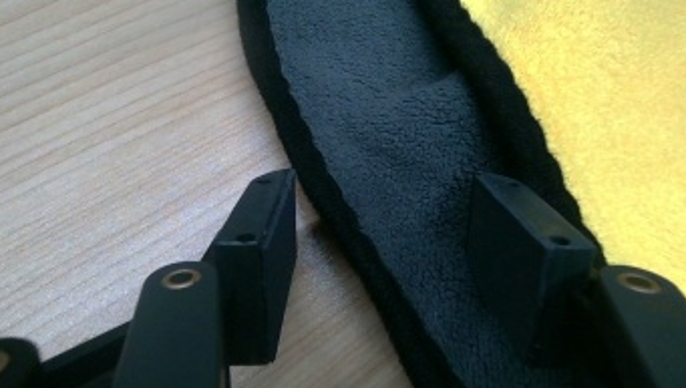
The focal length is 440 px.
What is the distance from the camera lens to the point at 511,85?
0.11 metres

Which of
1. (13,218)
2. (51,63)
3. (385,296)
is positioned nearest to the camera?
(385,296)

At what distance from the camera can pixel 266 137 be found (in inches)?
4.79

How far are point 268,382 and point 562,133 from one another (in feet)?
0.32

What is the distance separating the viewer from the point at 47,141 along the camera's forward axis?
0.12 m

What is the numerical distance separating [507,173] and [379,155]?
32 mm

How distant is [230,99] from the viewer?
0.13 meters

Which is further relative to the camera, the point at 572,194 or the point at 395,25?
the point at 395,25

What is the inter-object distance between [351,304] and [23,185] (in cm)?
9.4

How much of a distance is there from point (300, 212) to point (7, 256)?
0.08 m

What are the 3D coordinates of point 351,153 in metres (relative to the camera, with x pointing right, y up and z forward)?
(0.002, 0.010, 0.107)

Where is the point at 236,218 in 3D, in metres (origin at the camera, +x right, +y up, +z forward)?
(-0.019, -0.004, 0.078)

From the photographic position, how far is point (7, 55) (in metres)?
0.14

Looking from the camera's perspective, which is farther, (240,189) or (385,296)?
(240,189)

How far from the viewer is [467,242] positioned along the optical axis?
96 millimetres

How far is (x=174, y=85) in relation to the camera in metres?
0.14

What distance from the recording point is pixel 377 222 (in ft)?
0.32

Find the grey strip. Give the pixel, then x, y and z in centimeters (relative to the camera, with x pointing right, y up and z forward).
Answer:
(389, 141), at (1.1, 1.3, 10.8)
